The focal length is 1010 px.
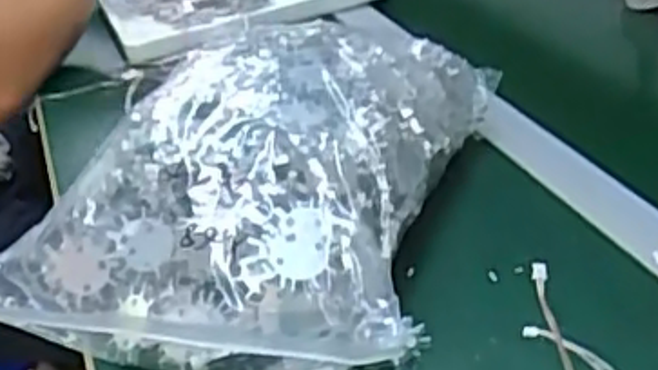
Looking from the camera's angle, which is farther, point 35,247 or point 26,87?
point 26,87

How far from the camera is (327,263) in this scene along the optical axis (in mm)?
509

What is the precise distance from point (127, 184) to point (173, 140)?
0.035 meters

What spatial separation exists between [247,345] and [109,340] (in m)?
0.089

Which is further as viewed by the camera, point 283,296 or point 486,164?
point 486,164

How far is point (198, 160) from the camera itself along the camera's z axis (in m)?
0.561

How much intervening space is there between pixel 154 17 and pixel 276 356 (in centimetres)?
63.6

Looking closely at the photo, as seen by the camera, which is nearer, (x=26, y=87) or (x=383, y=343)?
(x=383, y=343)

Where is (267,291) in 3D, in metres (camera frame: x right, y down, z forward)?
(-0.031, 0.053, 0.511)

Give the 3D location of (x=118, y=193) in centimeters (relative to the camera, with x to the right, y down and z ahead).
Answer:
(-11.8, 0.5, 57.7)

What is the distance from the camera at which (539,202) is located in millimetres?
620

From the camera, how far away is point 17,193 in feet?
3.922

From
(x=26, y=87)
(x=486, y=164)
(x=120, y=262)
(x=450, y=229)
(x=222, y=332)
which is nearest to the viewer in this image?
(x=222, y=332)

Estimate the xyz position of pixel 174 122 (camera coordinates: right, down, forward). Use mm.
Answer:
(-90, -36, 595)

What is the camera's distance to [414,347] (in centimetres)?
51.4

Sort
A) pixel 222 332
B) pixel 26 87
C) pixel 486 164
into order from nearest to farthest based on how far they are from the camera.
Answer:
pixel 222 332
pixel 486 164
pixel 26 87

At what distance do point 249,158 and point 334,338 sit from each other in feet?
0.388

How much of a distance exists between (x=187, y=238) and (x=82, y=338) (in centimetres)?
7.7

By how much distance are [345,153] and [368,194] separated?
0.085ft

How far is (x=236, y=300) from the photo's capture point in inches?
20.22

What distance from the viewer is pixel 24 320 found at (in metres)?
0.530

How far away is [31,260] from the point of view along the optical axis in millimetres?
577

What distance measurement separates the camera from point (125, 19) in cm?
108.3
